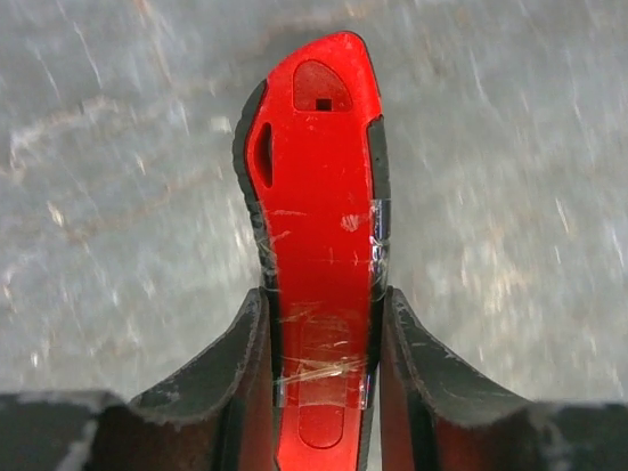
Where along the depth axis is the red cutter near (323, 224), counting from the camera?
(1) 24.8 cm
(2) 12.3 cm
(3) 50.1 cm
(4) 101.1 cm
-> 2
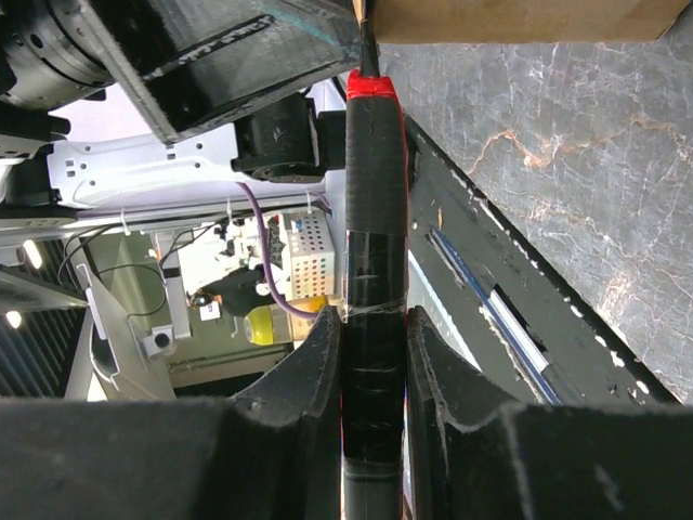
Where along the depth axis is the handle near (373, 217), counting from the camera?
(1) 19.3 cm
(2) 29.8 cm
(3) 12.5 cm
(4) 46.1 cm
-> 3
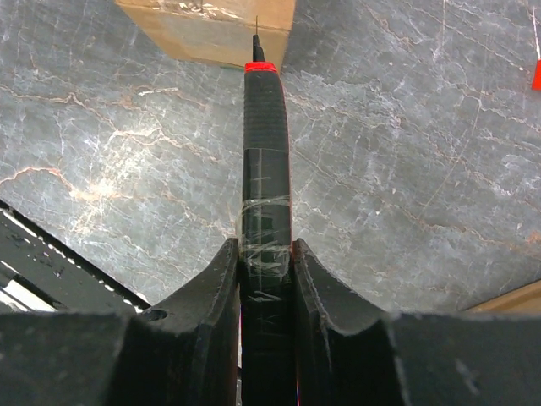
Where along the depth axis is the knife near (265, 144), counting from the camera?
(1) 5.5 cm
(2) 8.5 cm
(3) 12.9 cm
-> 3
